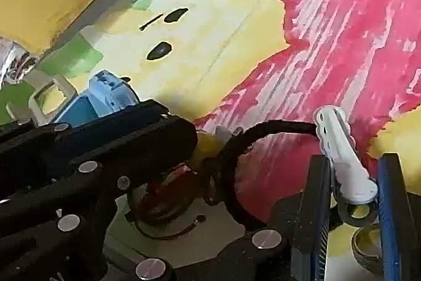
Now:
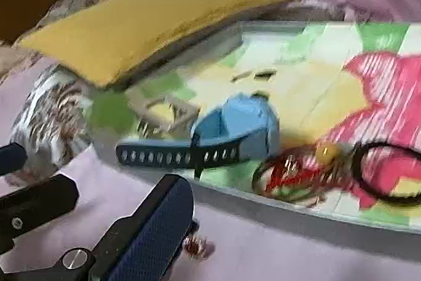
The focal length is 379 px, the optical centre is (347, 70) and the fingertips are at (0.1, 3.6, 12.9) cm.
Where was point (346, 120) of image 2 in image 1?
[251, 77]
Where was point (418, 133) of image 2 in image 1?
[346, 89]
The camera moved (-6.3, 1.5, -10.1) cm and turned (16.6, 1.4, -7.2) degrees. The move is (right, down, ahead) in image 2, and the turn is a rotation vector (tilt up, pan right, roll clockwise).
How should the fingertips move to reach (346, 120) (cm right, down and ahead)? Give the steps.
In image 1: (251, 77)
Lens distortion: small
Corrected for the turn = (251, 77) rotated by (-16.6, -1.4, 7.2) degrees = (229, 177)
Disparity in x = 229 - 346 = -117 px
Pixels from centre = 229 - 347 = -118 px
Depth = (focal length * move right - pixels from centre * move ahead) / disparity = (379 * (-6.3) - (-118) * (-10.1)) / (-117) = (-2387.7 - 1191.8) / (-117) = -3579.5 / (-117) = 30.6 cm
Right of the camera = (x - centre x) * depth / focal length = (346 - 347) * 30.6 / 379 = -0.1 cm
Down from the camera = (y - centre y) * depth / focal length = (120 - 70) * 30.6 / 379 = 4.0 cm
From the fingertips = (right, down, depth) - fingertips = (-0.1, 4.0, 30.6) - (0.1, 3.6, 12.9) = (-0.2, 0.4, 17.7) cm
Between the fingers? no
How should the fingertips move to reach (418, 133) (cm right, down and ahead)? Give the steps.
In image 1: (346, 89)
Lens distortion: small
Corrected for the turn = (346, 89) rotated by (-16.6, -1.4, 7.2) degrees = (327, 203)
Disparity in x = 327 - 418 = -91 px
Pixels from centre = 327 - 347 = -20 px
Depth = (focal length * move right - pixels from centre * move ahead) / disparity = (379 * (-6.3) - (-20) * (-10.1)) / (-91) = (-2387.7 - 202) / (-91) = -2589.7 / (-91) = 28.5 cm
Right of the camera = (x - centre x) * depth / focal length = (418 - 347) * 28.5 / 379 = 5.3 cm
Down from the camera = (y - centre y) * depth / focal length = (133 - 70) * 28.5 / 379 = 4.7 cm
From the fingertips = (right, down, depth) - fingertips = (5.3, 4.7, 28.5) - (0.1, 3.6, 12.9) = (5.2, 1.1, 15.6) cm
Between the fingers? no
